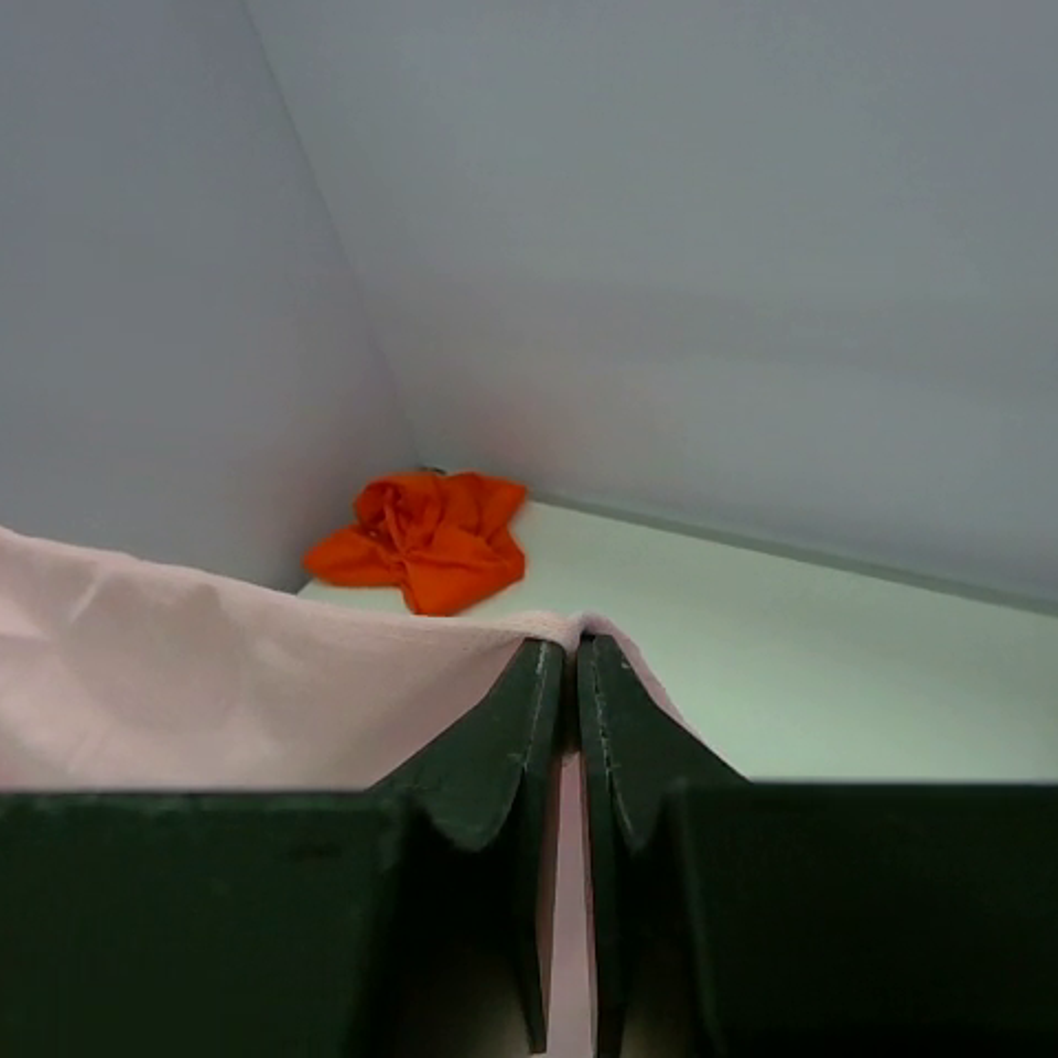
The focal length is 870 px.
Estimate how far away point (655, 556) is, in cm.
98.2
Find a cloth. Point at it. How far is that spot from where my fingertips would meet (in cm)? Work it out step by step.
Where the fingertips would meet: at (570, 647), depth ~ 14.9 cm
Cloth: at (433, 538), depth ~ 102.5 cm
Forward = object depth - fingertip depth = 102.5 - 14.9 = 87.6 cm
Right of the fingertips ~ -16.1 cm
Down from the fingertips ~ -0.5 cm
Distance = sqrt(forward**2 + right**2 + down**2) = sqrt(87.6**2 + (-16.1)**2 + (-0.5)**2) = 89.1 cm
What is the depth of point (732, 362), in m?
0.856
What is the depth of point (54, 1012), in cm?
2.9
